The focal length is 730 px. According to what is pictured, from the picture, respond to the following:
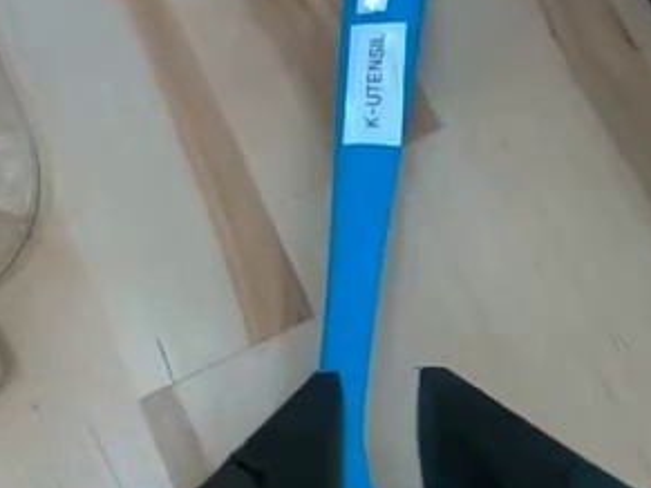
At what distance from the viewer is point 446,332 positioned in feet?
0.498

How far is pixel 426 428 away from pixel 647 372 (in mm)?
74

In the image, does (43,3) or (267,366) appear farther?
(43,3)

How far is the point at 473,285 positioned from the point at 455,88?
44 millimetres

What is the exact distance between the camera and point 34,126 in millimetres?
169

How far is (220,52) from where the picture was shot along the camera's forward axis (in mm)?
168

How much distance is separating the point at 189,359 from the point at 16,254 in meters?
0.047

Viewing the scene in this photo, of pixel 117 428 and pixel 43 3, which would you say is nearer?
pixel 117 428

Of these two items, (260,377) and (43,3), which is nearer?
(260,377)

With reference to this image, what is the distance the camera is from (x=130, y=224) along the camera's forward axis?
0.533 ft

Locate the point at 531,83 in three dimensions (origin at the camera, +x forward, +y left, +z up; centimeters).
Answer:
(16.0, -4.5, 3.5)

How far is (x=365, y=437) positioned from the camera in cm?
14.9

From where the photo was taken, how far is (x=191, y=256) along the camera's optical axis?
160 millimetres

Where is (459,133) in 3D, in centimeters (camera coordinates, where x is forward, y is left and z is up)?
(15.9, -2.9, 2.4)

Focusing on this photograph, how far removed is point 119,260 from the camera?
161 millimetres

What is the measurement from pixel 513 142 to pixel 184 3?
3.23 inches

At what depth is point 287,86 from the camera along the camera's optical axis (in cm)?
16.5

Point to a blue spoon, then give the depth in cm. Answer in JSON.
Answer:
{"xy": [356, 251], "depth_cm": 14.7}
